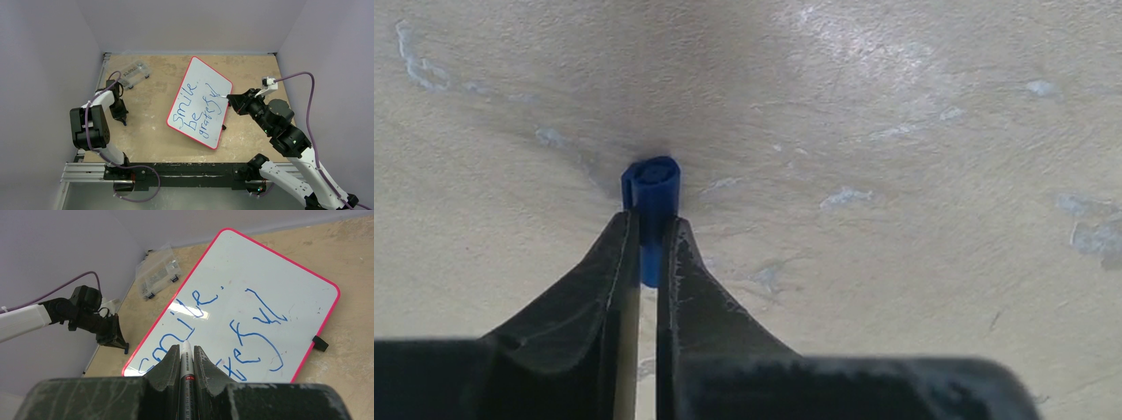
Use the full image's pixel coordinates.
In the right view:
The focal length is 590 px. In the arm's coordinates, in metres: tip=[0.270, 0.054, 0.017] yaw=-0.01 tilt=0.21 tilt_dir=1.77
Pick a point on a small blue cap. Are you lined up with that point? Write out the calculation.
Small blue cap: at (653, 188)
Spot straight below the gripper: (656, 201)
Offset right in the picture: about 0.000 m
Offset up in the picture: about 0.012 m
Picture right, in the arm's axes = (cos(yaw), sin(yaw)) = (cos(-0.01), sin(-0.01)) = (1.000, -0.010)
Picture up, in the arm's axes = (-sin(yaw), cos(yaw)) = (0.010, 1.000)
Move = offset right * picture right + offset up * picture up = 0.000 * (1.000, -0.010) + 0.012 * (0.010, 1.000) = (0.000, 0.012) m
New position = tip + move = (0.270, 0.054) + (0.000, 0.012) = (0.270, 0.066) m
Length of the move = sqrt(0.000^2 + 0.012^2) = 0.012 m
Lined up (within 0.02 m)? 0.012 < 0.02, so yes
